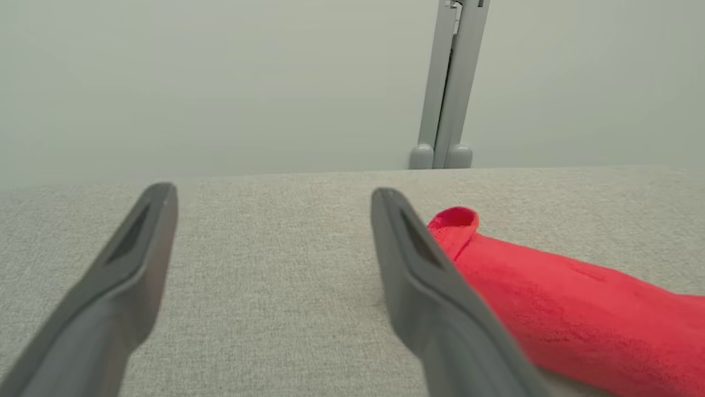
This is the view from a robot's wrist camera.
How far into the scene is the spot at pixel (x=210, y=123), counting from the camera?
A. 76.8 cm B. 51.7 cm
A

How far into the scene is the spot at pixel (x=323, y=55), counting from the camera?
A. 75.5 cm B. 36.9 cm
A

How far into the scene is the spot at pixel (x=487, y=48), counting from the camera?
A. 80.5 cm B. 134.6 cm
A

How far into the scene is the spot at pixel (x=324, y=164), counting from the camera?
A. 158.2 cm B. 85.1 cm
B

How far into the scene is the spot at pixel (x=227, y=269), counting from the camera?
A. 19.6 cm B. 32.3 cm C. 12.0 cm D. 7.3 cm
B

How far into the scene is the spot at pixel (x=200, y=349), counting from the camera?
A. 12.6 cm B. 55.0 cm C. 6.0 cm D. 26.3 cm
D

